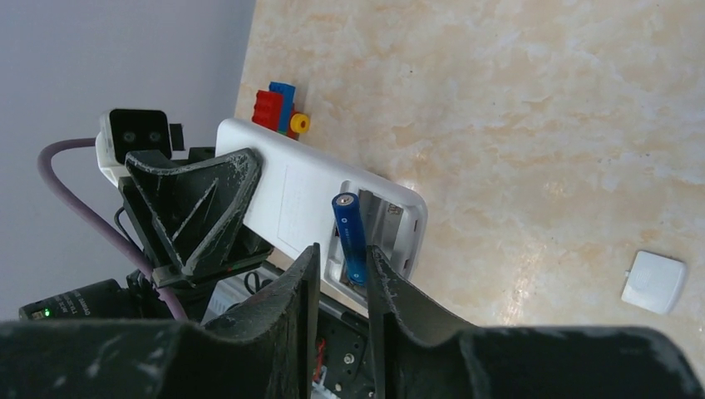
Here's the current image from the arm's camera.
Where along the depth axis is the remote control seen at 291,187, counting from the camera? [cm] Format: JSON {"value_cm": 16.6}
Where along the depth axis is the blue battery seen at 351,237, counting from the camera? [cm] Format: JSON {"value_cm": 13.8}
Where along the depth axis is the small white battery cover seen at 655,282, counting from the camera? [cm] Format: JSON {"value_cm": 31.2}
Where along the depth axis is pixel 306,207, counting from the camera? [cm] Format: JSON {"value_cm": 16.2}
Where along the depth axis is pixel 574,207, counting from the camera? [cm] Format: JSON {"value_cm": 34.8}
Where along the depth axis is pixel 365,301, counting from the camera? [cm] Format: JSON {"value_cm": 14.8}
